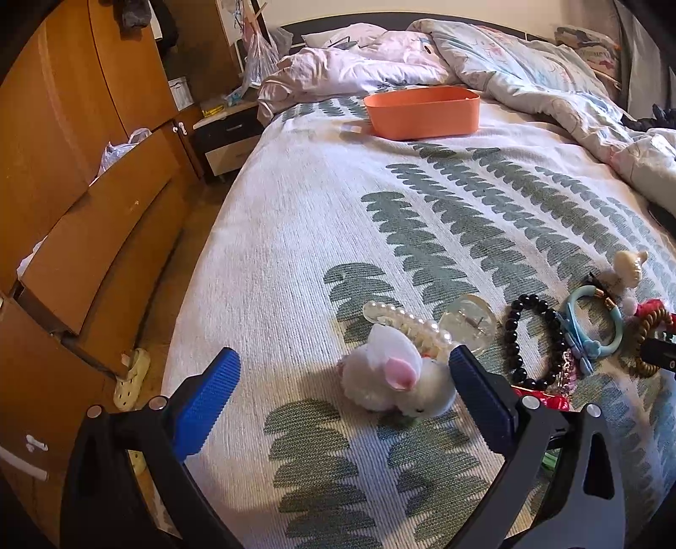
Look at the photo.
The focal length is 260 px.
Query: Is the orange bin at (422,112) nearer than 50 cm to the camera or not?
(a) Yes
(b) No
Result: (a)
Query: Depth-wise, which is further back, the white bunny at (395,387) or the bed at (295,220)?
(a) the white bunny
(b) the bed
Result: (b)
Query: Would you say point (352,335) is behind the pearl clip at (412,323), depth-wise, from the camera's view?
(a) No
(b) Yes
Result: (b)
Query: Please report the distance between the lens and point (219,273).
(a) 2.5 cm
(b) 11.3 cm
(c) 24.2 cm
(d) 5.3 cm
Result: (c)
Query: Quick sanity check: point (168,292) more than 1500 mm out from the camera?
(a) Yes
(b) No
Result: (b)
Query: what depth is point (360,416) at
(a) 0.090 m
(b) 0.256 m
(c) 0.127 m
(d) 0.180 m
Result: (c)
